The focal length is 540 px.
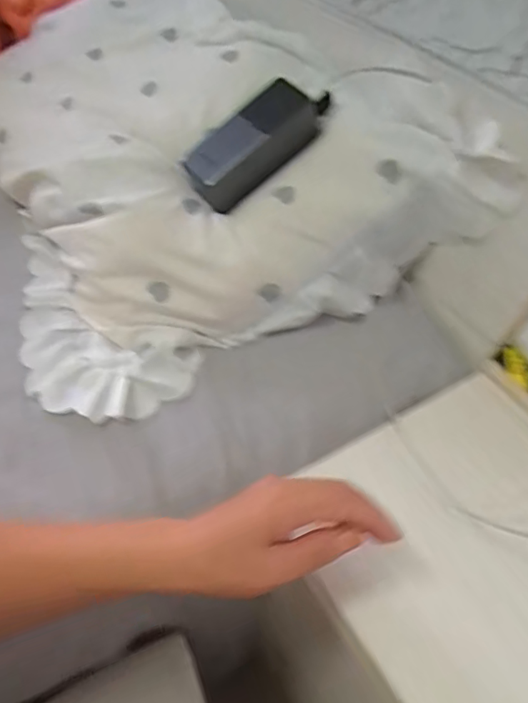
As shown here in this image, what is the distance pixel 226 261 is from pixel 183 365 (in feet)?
0.34

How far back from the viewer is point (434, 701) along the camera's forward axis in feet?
1.21

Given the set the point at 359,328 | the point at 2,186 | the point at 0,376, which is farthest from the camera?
the point at 2,186

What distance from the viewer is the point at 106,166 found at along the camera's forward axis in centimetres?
53.7

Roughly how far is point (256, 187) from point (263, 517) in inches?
13.07

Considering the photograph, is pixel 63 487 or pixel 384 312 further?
pixel 384 312

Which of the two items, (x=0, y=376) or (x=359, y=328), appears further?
(x=359, y=328)

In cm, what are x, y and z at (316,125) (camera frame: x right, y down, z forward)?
(5.0, -21.7, 51.7)

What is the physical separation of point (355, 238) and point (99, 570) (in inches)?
14.04

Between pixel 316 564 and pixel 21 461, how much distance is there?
25.0 centimetres

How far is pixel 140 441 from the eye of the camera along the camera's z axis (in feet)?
1.45

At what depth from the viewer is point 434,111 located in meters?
0.48

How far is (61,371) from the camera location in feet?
1.57

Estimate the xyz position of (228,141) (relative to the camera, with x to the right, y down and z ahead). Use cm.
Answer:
(-3.3, -19.9, 50.7)

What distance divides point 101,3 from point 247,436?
0.64 meters

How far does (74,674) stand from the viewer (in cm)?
47.9

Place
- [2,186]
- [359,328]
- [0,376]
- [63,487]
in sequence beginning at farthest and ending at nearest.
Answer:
[2,186], [359,328], [0,376], [63,487]

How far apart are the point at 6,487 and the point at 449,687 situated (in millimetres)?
347

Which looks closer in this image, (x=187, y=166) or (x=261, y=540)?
(x=261, y=540)

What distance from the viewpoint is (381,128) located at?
1.678 ft

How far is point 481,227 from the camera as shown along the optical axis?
1.638 ft

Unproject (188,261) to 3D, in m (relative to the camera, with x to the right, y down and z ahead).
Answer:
(-0.070, -0.083, 0.493)

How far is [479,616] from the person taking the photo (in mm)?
393
